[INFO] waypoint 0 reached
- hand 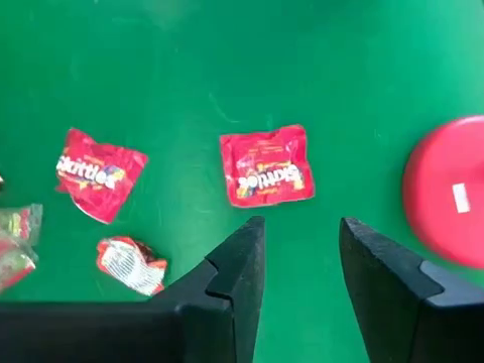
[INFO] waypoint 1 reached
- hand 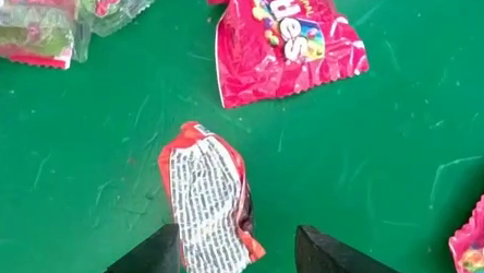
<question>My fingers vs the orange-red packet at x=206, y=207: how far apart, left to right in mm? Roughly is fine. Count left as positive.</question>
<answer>13</answer>
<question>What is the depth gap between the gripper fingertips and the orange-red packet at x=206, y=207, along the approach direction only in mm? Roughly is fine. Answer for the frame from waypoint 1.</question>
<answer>32</answer>
